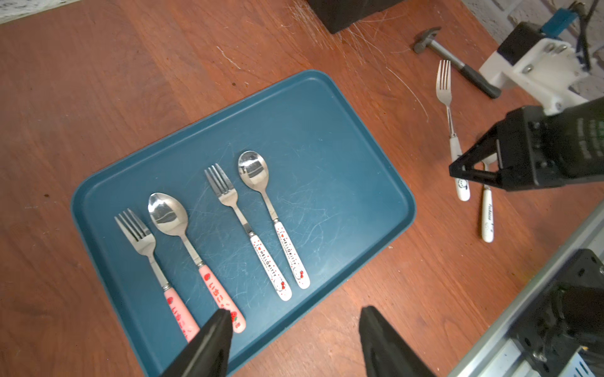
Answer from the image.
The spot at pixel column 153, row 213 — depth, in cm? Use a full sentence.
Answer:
From the lens, the spot at pixel column 153, row 213 is about 24.6cm away.
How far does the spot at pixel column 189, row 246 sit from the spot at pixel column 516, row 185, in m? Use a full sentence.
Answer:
The vector from the spot at pixel column 516, row 185 to the spot at pixel column 189, row 246 has a length of 0.344m.
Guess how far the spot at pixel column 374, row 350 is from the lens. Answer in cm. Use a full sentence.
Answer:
The spot at pixel column 374, row 350 sits 7.6cm from the camera.
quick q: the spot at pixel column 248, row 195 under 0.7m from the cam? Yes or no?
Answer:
Yes.
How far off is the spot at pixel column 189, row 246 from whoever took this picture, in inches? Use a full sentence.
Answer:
The estimated depth of the spot at pixel column 189, row 246 from the camera is 10.0in.
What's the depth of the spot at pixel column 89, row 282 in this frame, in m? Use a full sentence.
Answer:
The spot at pixel column 89, row 282 appears at a camera distance of 0.239m.
